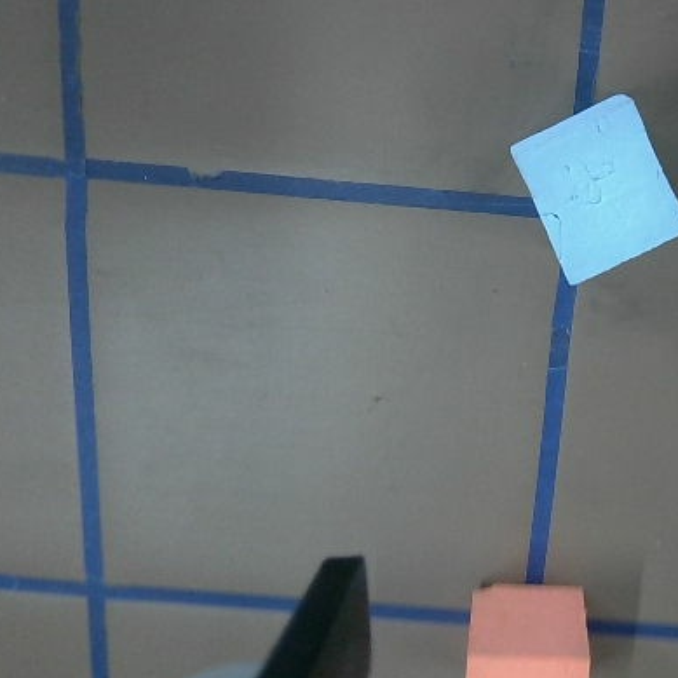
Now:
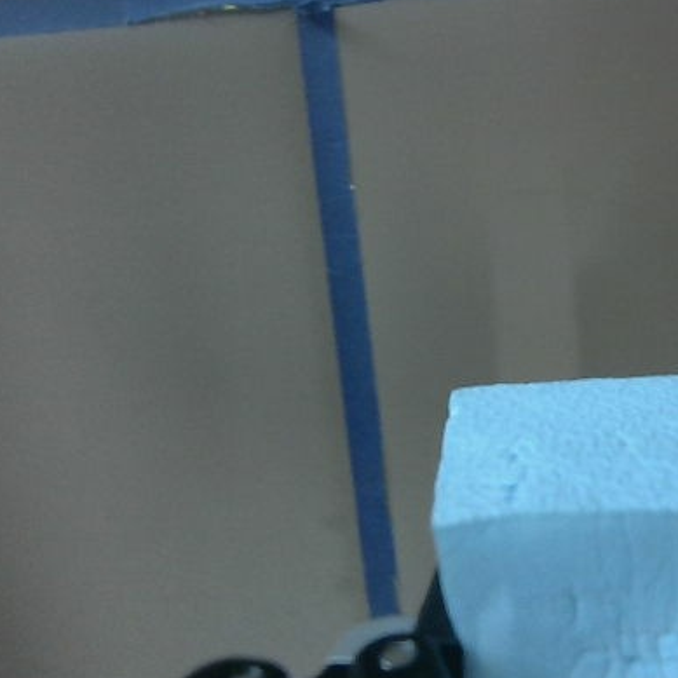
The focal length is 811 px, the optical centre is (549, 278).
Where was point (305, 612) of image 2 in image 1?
[22, 30]
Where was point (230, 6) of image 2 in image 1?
out of view
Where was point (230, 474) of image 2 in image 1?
out of view
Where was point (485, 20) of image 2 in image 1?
out of view
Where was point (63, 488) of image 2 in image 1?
out of view
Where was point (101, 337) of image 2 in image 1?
out of view
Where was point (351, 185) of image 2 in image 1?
out of view
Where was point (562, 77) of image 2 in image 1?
out of view
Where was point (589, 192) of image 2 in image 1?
out of view
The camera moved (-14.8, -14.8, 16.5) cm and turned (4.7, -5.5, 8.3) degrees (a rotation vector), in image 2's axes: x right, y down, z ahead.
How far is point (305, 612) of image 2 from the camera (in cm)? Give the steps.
Same point in image 1: (22, 30)
Lens distortion: small
Corrected for the turn = (22, 30) rotated by (-4.7, 5.5, -8.3) degrees = (111, 179)
Parallax in y = 179 - 612 = -433 px
Pixels from centre = 179 - 278 = -99 px
Depth = (focal length * move down - pixels from centre * move ahead) / parallax = (811 * (-14.8) - (-99) * 16.5) / (-433) = (-12002.8 - (-1633.5)) / (-433) = -10369.3 / (-433) = 23.9 cm
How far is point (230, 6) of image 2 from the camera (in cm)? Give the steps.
Same point in image 1: out of view, so can't triangulate
Depth by eye ~ 20.9 cm
